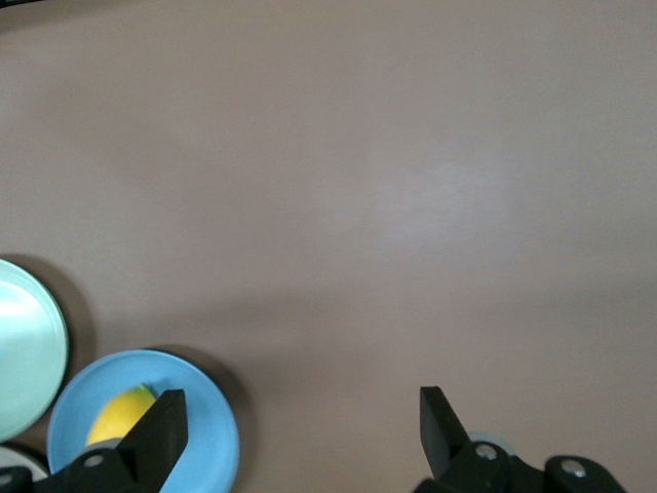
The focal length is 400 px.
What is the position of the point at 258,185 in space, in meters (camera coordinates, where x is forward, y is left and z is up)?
(0.433, 0.079, 0.068)

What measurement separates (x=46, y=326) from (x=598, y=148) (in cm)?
62.1

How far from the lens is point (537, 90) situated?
43.0 cm

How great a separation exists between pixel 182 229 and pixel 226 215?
0.051 m

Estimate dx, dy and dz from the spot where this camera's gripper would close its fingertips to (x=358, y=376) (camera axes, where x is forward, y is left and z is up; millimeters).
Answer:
(264, -41, -79)

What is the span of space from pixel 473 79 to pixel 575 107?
0.115 metres

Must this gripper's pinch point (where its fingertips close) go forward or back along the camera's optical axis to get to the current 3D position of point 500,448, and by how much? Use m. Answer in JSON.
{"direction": "back", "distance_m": 0.059}

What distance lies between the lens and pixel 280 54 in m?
0.434

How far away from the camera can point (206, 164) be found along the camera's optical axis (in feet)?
1.423

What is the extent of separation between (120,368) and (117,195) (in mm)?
185

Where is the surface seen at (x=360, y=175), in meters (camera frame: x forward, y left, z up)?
(0.431, -0.032, 0.079)

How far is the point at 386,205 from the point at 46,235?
0.375m

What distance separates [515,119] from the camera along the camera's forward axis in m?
0.429

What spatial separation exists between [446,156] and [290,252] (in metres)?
0.198

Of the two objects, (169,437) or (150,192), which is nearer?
(169,437)

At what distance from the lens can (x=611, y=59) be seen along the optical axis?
42.9 cm

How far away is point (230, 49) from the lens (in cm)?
43.5

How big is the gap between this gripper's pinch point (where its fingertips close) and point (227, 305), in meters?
0.286

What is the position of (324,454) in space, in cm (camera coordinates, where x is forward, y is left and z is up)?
(42.7, 0.7, -22.3)

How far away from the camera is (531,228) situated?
428 millimetres

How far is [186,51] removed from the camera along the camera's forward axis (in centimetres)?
43.6

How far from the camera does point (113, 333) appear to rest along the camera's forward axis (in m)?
0.431

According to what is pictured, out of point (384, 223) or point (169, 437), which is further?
point (384, 223)

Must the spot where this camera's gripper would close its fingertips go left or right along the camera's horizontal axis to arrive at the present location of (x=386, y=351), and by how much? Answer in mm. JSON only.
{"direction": "right", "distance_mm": 71}

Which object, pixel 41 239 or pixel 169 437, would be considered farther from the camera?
pixel 41 239
